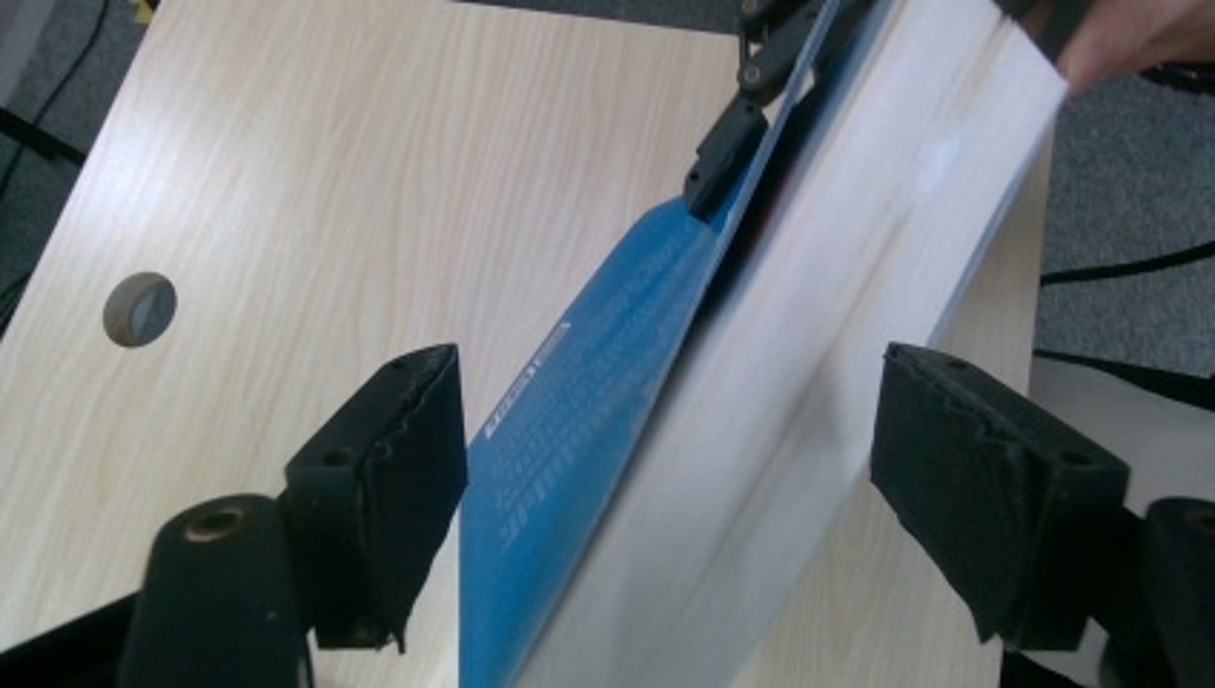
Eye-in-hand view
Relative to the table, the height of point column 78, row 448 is 0.000 m.
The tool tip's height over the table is 0.225 m.
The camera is 0.338 m above the table.
